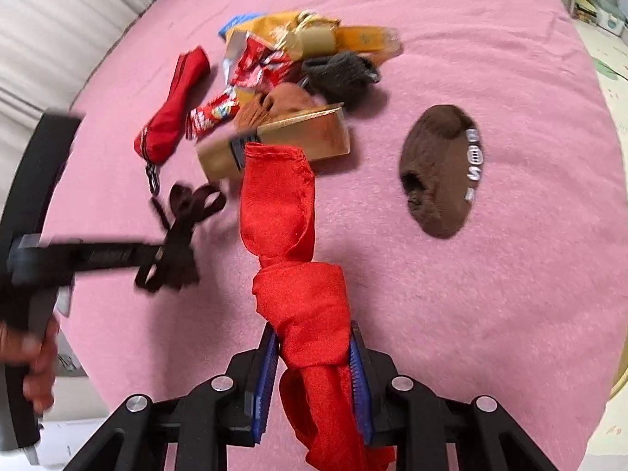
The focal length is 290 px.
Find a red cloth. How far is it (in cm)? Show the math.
Pixel: (302, 295)
Endpoints: (275, 330), (349, 309)
Size in pixels = sqrt((349 - 275)^2 + (330 - 309)^2) = 77 px
Real size ≈ 3.2 cm
Distance = focal length * real size / size in pixels = 290 * 3.2 / 77 = 12.1 cm
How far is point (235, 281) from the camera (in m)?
0.227
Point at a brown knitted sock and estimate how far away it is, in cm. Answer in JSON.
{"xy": [441, 164], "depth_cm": 16.8}
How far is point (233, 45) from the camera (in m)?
0.237
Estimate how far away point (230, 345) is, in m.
0.215
